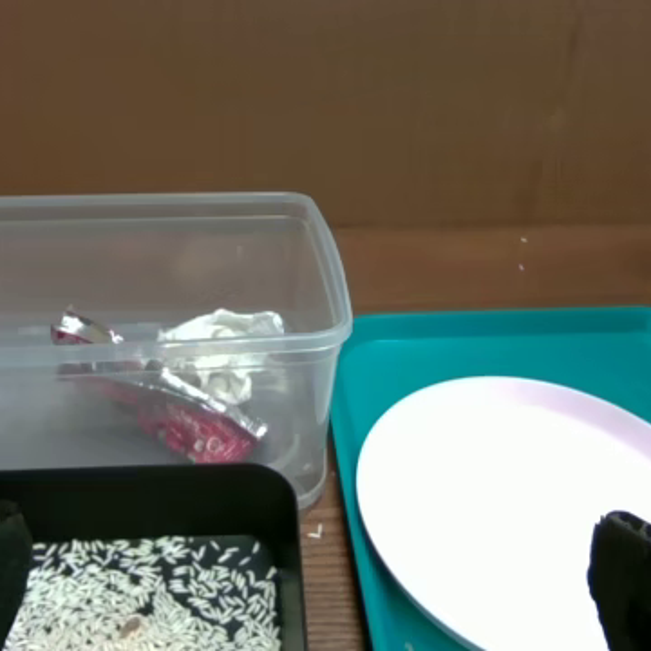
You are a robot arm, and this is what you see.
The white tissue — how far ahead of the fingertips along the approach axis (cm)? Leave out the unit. 15
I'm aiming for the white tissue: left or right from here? left
